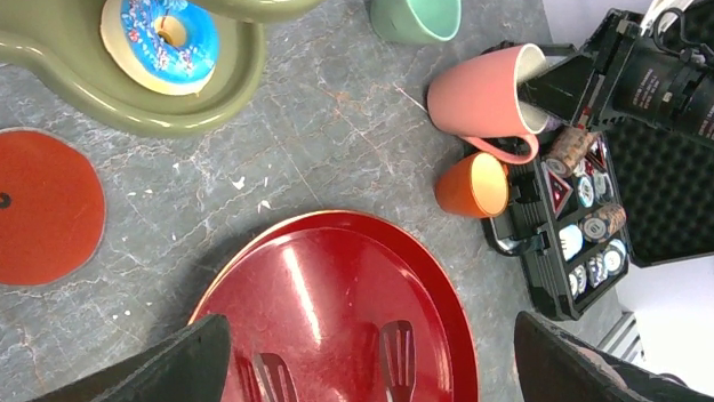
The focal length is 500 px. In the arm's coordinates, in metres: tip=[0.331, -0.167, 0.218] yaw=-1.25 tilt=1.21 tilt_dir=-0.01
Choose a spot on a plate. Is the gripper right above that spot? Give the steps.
Plate: pixel (336, 274)
Where the gripper would land: (148, 341)
Error right in the picture ≈ 0.142 m
Error up in the picture ≈ 0.057 m
Picture right, in the arm's axes = (cos(yaw), sin(yaw)) = (cos(-1.25), sin(-1.25)) = (0.315, -0.949)
Picture up, in the arm's axes = (-sin(yaw), cos(yaw)) = (0.949, 0.315)
Move = error right · picture right + error up · picture up = 0.142 · (0.315, -0.949) + 0.057 · (0.949, 0.315) = (0.099, -0.117) m
New position = tip + move = (0.331, -0.167) + (0.099, -0.117) = (0.430, -0.284) m
Distance to move = √(0.099² + (-0.117)²) = 0.153 m
Lined up (within 0.02 m)? 0.153 ≥ 0.02, so no
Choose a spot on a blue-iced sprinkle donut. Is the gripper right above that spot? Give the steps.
Blue-iced sprinkle donut: pixel (160, 39)
Where the gripper would land: (148, 341)
Error right in the picture ≈ -0.021 m (measured parallel to the ground, though from here the point appears right of the landing spot)
Error up in the picture ≈ 0.177 m
Picture right, in the arm's axes = (cos(yaw), sin(yaw)) = (cos(-1.25), sin(-1.25)) = (0.315, -0.949)
Picture up, in the arm's axes = (-sin(yaw), cos(yaw)) = (0.949, 0.315)
Move = error right · picture right + error up · picture up = -0.021 · (0.315, -0.949) + 0.177 · (0.949, 0.315) = (0.161, 0.076) m
New position = tip + move = (0.331, -0.167) + (0.161, 0.076) = (0.492, -0.091) m
Distance to move = √(0.161² + 0.076²) = 0.178 m
Lined up (within 0.02 m)? 0.178 ≥ 0.02, so no
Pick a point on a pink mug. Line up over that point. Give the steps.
Pink mug: pixel (476, 111)
Where the gripper would land: (148, 341)
Error right in the picture ≈ 0.272 m
Error up in the picture ≈ 0.227 m
Picture right, in the arm's axes = (cos(yaw), sin(yaw)) = (cos(-1.25), sin(-1.25)) = (0.315, -0.949)
Picture up, in the arm's axes = (-sin(yaw), cos(yaw)) = (0.949, 0.315)
Move = error right · picture right + error up · picture up = 0.272 · (0.315, -0.949) + 0.227 · (0.949, 0.315) = (0.301, -0.187) m
New position = tip + move = (0.331, -0.167) + (0.301, -0.187) = (0.632, -0.354) m
Distance to move = √(0.301² + (-0.187)²) = 0.354 m
Lined up to begin with (within 0.02 m)? 0.354 ≥ 0.02, so no
